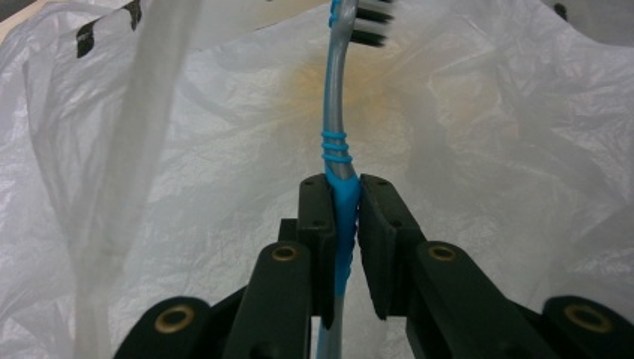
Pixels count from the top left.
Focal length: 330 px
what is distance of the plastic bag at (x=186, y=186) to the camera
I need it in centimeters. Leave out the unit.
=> 19.9
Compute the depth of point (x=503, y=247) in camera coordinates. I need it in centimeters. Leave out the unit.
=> 17.2
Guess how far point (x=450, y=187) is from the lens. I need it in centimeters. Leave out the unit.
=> 18.6
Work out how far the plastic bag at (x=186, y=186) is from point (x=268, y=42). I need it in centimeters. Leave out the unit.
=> 12.9
